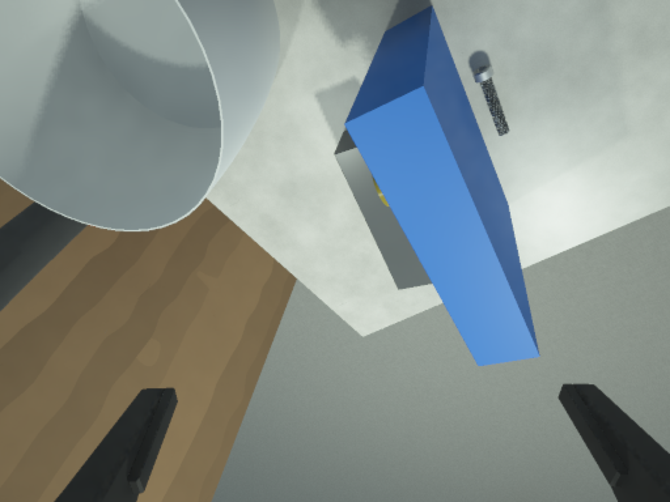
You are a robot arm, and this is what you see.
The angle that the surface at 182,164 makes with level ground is 84°.
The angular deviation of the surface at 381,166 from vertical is 90°.
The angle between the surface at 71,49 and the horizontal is 81°.
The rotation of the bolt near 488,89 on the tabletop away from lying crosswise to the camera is 60°.
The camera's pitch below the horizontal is 49°.
